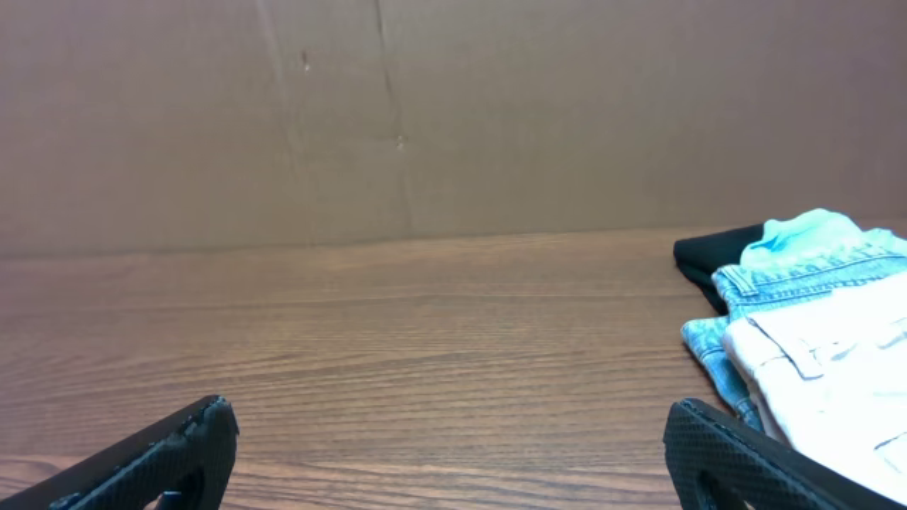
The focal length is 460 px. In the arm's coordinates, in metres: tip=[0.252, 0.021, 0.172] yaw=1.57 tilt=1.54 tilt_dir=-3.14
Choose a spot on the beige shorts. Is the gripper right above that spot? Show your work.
Beige shorts: pixel (836, 360)
Spot straight below the gripper: below the picture
Error right in the picture: about 0.239 m
Error up in the picture: about 0.169 m
Picture right, in the arm's axes = (cos(yaw), sin(yaw)) = (cos(1.57), sin(1.57)) = (0.001, 1.000)
Picture up, in the arm's axes = (-sin(yaw), cos(yaw)) = (-1.000, 0.001)
Move = error right * picture right + error up * picture up = 0.239 * (0.001, 1.000) + 0.169 * (-1.000, 0.001) = (-0.169, 0.239) m
New position = tip + move = (0.252, 0.021) + (-0.169, 0.239) = (0.083, 0.260) m
Length of the move = sqrt((-0.169)^2 + 0.239^2) = 0.293 m
Lined up (within 0.02 m)? 0.293 >= 0.02, so no
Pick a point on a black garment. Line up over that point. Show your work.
Black garment: pixel (709, 254)
Spot straight below the gripper: below the picture
Error right in the picture: about 0.243 m
Error up in the picture: about 0.344 m
Picture right, in the arm's axes = (cos(yaw), sin(yaw)) = (cos(1.57), sin(1.57)) = (0.001, 1.000)
Picture up, in the arm's axes = (-sin(yaw), cos(yaw)) = (-1.000, 0.001)
Move = error right * picture right + error up * picture up = 0.243 * (0.001, 1.000) + 0.344 * (-1.000, 0.001) = (-0.344, 0.243) m
New position = tip + move = (0.252, 0.021) + (-0.344, 0.243) = (-0.092, 0.264) m
Length of the move = sqrt((-0.344)^2 + 0.243^2) = 0.421 m
Lined up before the move (within 0.02 m)? 0.421 >= 0.02, so no
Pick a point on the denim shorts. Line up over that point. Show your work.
Denim shorts: pixel (794, 284)
Spot straight below the gripper: below the picture
Error right in the picture: about 0.259 m
Error up in the picture: about 0.246 m
Picture right, in the arm's axes = (cos(yaw), sin(yaw)) = (cos(1.57), sin(1.57)) = (0.001, 1.000)
Picture up, in the arm's axes = (-sin(yaw), cos(yaw)) = (-1.000, 0.001)
Move = error right * picture right + error up * picture up = 0.259 * (0.001, 1.000) + 0.246 * (-1.000, 0.001) = (-0.246, 0.259) m
New position = tip + move = (0.252, 0.021) + (-0.246, 0.259) = (0.006, 0.280) m
Length of the move = sqrt((-0.246)^2 + 0.259^2) = 0.357 m
Lined up before the move (within 0.02 m)? 0.357 >= 0.02, so no
